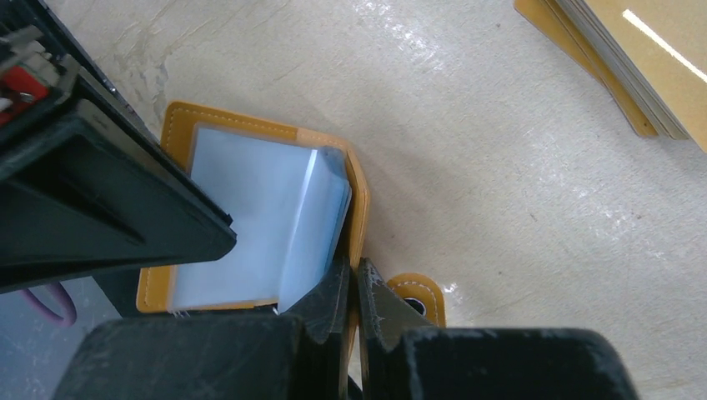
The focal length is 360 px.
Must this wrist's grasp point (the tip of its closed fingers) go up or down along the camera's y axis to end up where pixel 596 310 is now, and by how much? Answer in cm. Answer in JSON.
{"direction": "down", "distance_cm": 2.3}

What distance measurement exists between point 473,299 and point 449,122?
90 millimetres

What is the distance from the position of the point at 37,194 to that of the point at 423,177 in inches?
5.88

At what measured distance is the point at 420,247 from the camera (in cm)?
19.0

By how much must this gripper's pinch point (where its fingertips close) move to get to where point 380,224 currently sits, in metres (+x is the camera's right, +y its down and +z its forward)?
(0.013, -0.016, 0.047)

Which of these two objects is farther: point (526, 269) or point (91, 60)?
point (91, 60)

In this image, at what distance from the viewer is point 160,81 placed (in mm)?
232

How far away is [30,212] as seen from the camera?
106mm

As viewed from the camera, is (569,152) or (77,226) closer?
(77,226)

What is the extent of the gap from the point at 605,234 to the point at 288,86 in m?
0.17

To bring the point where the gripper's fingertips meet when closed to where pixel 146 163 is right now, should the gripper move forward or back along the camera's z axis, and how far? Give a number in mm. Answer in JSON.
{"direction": "back", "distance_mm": 33}

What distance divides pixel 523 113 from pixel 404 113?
0.06m

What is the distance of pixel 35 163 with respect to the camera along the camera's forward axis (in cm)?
9.9

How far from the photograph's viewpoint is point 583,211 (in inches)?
6.39

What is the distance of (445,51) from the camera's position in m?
0.17

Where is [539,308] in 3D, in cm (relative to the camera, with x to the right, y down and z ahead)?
(8.7, 5.0, 17.4)

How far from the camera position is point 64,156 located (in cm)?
10.2

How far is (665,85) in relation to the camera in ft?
0.40

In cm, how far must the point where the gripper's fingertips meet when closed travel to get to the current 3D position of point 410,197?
5.7

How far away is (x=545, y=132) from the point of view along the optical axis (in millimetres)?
163

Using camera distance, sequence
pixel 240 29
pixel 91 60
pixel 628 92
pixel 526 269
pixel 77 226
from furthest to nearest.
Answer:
pixel 91 60 → pixel 240 29 → pixel 526 269 → pixel 628 92 → pixel 77 226

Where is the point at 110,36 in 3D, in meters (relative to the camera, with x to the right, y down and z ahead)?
(-0.169, -0.114, 0.241)

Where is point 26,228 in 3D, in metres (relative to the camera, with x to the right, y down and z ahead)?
(-0.100, 0.007, 0.107)

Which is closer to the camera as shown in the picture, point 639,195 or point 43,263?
point 43,263

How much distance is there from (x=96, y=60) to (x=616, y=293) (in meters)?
0.34

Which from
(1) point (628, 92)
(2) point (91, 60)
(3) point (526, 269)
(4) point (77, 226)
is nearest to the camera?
(4) point (77, 226)
